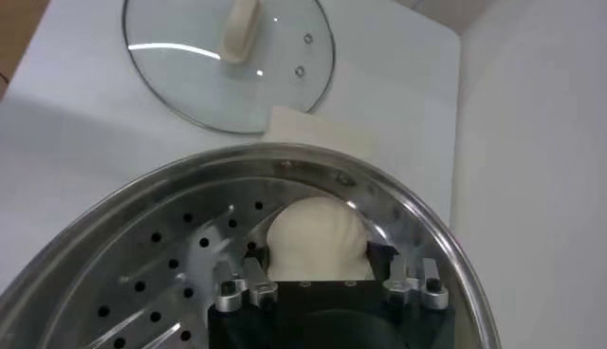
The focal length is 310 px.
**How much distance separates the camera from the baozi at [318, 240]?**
Around 21.2 cm.

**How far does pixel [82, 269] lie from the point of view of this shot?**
About 18.1 cm from the camera.

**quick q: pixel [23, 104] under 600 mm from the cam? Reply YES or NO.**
YES.

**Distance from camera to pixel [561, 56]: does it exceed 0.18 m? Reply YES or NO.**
YES.

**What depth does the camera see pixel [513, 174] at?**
Roughly 42.5 cm.

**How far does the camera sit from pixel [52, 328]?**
It's about 17.6 cm away.

